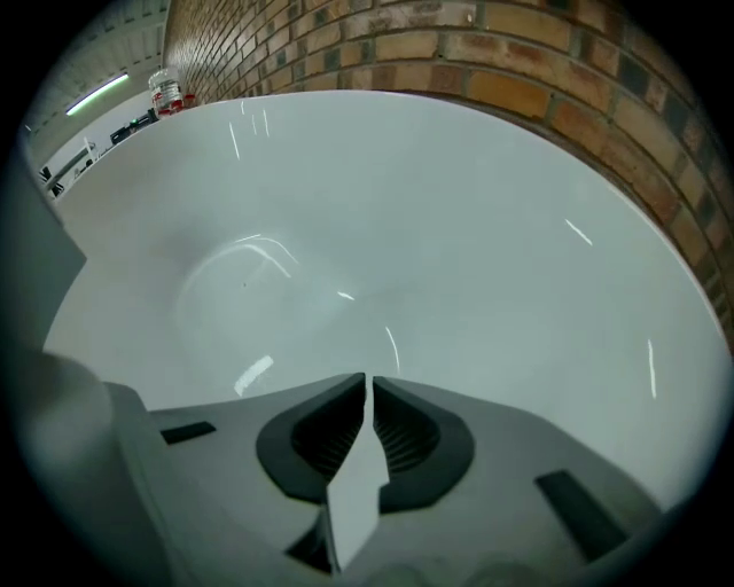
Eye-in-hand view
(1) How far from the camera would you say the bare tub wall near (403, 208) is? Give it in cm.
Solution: ~24.6 cm
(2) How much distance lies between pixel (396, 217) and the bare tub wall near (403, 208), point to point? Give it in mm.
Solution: ~18 mm
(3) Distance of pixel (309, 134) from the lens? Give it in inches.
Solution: ~9.8 in
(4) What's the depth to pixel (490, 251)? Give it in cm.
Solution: ~19.9 cm
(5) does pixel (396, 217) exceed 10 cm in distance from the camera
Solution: Yes
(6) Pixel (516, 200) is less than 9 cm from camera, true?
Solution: No
